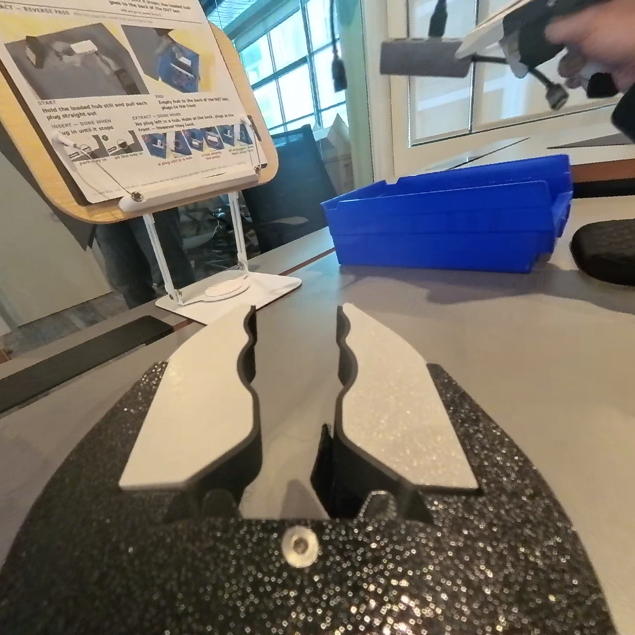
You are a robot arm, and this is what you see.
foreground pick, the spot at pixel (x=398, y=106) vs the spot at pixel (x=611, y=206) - The spot at pixel (x=611, y=206).
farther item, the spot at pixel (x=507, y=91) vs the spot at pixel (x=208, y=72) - The spot at pixel (x=507, y=91).
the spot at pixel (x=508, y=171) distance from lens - 51.5 cm.
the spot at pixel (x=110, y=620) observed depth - 3.9 cm.
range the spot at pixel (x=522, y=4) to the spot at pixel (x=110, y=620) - 45.4 cm.
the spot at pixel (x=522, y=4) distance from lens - 29.8 cm.
